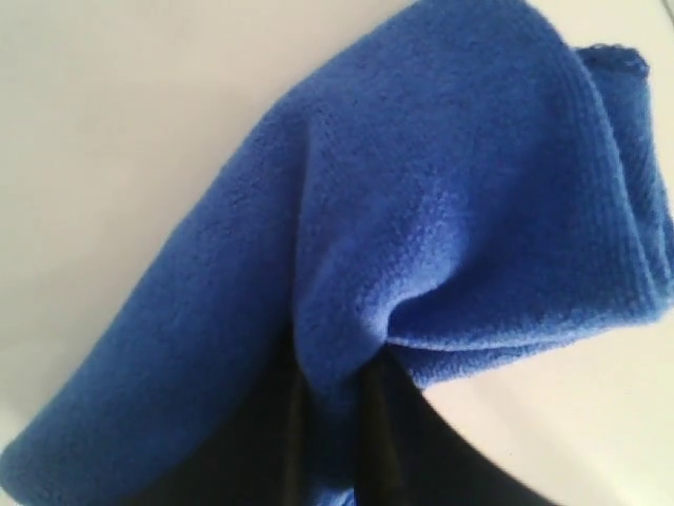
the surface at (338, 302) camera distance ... 95 millimeters
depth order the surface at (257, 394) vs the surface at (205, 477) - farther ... the surface at (257, 394)
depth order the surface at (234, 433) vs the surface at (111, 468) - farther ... the surface at (111, 468)
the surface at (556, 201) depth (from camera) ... 106 millimeters
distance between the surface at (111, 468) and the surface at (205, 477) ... 53 millimeters
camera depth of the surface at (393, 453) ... 73 millimeters
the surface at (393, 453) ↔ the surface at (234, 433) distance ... 24 millimeters
